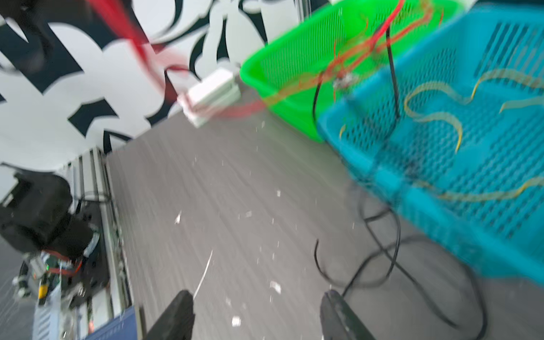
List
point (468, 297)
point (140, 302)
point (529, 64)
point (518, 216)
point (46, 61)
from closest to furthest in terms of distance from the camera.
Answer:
point (468, 297)
point (518, 216)
point (140, 302)
point (529, 64)
point (46, 61)

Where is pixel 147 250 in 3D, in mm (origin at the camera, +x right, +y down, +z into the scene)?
(-205, 122, 390)

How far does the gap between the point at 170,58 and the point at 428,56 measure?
57.4 cm

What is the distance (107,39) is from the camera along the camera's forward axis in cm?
52.4

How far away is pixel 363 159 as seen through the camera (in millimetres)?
261

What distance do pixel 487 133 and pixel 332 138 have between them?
0.248m

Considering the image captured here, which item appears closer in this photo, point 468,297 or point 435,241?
point 468,297

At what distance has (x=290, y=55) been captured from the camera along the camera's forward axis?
1.773ft

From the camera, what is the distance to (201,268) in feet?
1.142

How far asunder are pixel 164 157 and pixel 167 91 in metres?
0.223

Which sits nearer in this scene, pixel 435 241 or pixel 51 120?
pixel 435 241

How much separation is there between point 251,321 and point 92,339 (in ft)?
0.683

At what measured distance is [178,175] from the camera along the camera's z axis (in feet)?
1.579

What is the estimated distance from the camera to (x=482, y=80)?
0.408m

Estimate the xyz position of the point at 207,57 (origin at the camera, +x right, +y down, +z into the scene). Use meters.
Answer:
(-0.186, -0.300, 0.672)

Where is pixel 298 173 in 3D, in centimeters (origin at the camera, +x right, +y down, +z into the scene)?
(4.2, 0.5, 40.7)

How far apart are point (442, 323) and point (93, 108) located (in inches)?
29.24

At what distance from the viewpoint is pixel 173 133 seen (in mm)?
581

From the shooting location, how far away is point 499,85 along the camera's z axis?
39.7cm

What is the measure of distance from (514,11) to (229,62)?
0.605 metres

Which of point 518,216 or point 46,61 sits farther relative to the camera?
point 46,61

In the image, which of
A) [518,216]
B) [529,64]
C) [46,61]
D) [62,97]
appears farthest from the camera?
[62,97]

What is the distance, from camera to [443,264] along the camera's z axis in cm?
28.0
